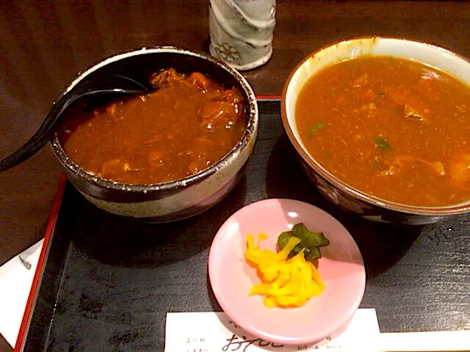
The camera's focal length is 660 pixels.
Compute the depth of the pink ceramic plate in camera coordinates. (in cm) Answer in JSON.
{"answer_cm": 47.3}
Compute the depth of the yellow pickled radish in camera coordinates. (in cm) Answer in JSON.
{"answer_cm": 45.7}
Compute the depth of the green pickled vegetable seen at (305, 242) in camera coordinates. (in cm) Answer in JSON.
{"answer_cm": 46.7}
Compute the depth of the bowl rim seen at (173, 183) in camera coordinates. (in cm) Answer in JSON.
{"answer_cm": 43.9}
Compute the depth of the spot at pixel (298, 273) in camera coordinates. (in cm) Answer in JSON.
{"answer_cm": 45.8}
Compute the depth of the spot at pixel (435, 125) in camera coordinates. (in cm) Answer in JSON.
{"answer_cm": 50.3}
